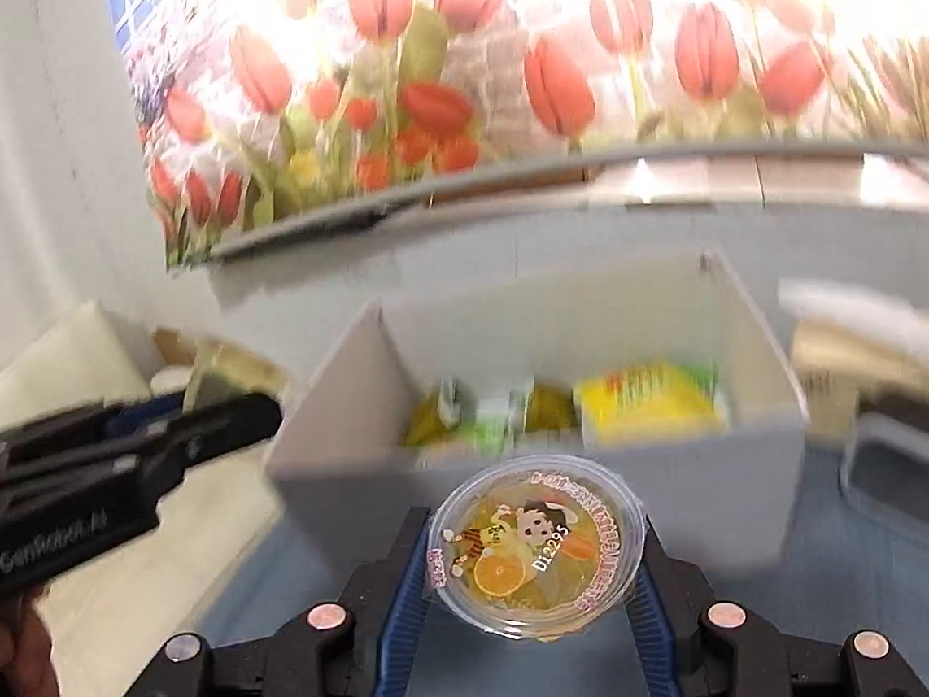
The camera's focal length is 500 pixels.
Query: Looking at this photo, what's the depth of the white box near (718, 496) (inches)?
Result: 8.9 inches
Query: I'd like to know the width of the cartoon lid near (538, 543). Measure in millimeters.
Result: 46 millimeters
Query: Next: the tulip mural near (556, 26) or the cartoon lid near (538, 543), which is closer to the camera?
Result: the cartoon lid
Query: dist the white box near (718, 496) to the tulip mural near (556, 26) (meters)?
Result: 0.415 meters
